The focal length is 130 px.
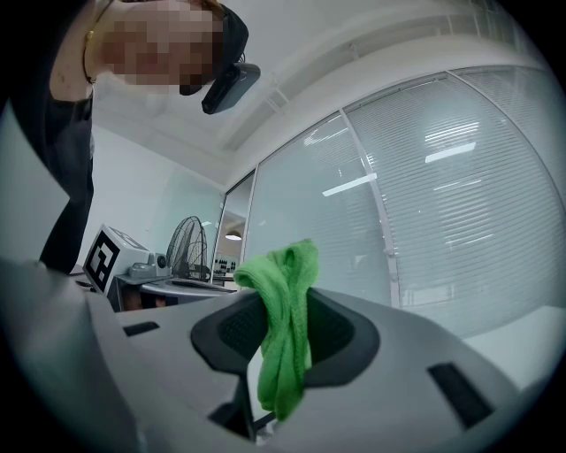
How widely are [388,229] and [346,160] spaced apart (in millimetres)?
479

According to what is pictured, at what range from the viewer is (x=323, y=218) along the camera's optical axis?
0.73 m

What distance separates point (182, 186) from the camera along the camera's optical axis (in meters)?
1.47

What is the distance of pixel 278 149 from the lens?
1.25m

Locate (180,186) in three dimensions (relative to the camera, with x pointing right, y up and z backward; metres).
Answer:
(-1.494, 0.491, -1.449)

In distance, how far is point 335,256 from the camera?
0.62 metres

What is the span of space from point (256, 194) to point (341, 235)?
937mm

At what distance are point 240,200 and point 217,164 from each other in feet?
3.28

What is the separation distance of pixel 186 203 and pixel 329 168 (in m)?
1.78

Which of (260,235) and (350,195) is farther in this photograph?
(260,235)

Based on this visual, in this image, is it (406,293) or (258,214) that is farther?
(258,214)

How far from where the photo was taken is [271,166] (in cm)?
123.8

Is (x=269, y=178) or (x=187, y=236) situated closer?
(x=187, y=236)

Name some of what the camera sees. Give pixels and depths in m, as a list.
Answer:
- cloth [283, 335]: 0.088 m

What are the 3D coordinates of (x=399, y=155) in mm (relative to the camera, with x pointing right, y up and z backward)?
(542, 341, -519)

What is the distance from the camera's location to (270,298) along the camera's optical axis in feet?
0.30

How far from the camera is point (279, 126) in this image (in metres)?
1.44

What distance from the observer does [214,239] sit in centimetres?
170.5
